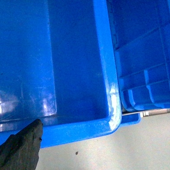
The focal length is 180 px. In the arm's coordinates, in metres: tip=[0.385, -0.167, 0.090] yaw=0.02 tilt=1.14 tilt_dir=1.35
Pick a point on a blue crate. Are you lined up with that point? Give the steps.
Blue crate: pixel (106, 89)
Going straight down, the gripper lands at: (72, 147)
Offset right in the image ~ 0.026 m
Offset up in the image ~ 0.057 m
Image right, in the arm's axes = (cos(yaw), sin(yaw)) = (cos(0.02), sin(0.02)) = (1.000, 0.020)
Image up, in the arm's axes = (-sin(yaw), cos(yaw)) = (-0.020, 1.000)
Move = offset right * image right + offset up * image up = 0.026 * (1.000, 0.020) + 0.057 * (-0.020, 1.000) = (0.025, 0.058) m
Goal = tip + move = (0.385, -0.167) + (0.025, 0.058) = (0.410, -0.109) m
Distance to move = sqrt(0.025**2 + 0.058**2) = 0.063 m
Lined up (within 0.02 m)? 0.063 >= 0.02, so no
